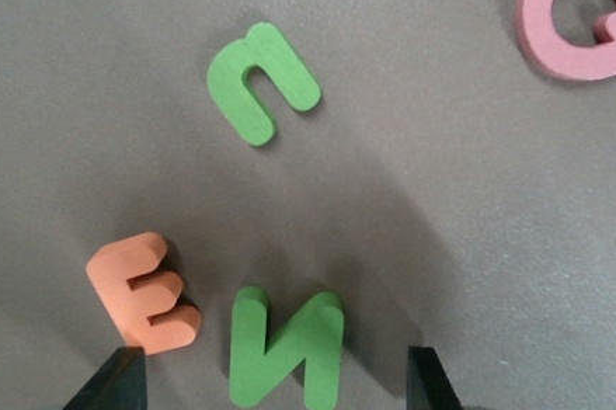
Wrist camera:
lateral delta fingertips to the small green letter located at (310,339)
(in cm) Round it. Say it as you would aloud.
one centimetre right

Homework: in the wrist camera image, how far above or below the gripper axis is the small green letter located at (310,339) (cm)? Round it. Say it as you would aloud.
two centimetres up

